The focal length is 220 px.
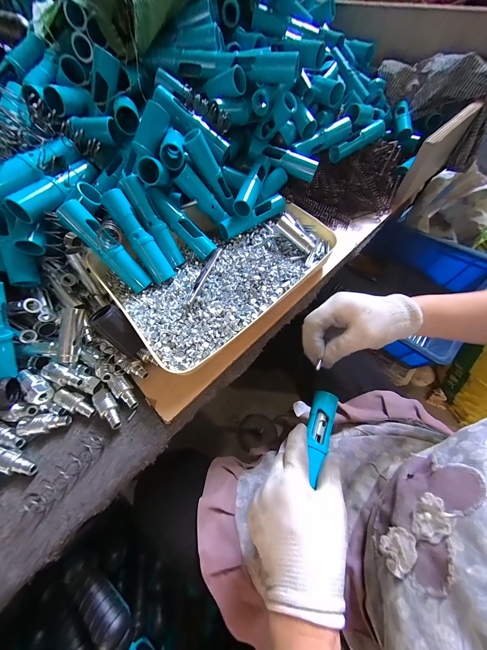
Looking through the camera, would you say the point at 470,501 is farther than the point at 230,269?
No

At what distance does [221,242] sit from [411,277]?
0.622 metres

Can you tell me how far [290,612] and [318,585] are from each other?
0.028m

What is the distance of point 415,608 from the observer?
155 mm

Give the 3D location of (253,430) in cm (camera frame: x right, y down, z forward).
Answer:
(3.3, 36.3, 75.9)

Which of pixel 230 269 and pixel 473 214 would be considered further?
pixel 473 214

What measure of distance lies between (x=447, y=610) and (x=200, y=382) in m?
0.263

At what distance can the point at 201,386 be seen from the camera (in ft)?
0.944

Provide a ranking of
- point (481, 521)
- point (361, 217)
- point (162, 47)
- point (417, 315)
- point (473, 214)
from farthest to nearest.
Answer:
point (473, 214) → point (361, 217) → point (162, 47) → point (417, 315) → point (481, 521)

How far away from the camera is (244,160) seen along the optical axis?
1.285 feet

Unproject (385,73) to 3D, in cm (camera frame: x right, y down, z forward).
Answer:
(28.9, -51.3, 45.1)

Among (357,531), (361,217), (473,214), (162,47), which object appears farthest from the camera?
(473,214)

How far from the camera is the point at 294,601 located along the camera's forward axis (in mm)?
166

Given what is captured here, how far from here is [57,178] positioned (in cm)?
27.2

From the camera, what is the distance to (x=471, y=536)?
15.3 cm

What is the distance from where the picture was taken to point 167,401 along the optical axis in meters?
0.279

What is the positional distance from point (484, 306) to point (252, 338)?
0.277m

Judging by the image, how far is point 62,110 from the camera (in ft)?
0.951

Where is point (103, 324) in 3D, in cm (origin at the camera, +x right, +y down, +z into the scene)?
(-15.9, -0.1, 25.2)

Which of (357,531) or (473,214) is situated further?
(473,214)

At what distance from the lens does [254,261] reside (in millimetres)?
337

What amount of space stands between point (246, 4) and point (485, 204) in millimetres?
837

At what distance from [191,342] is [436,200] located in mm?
939
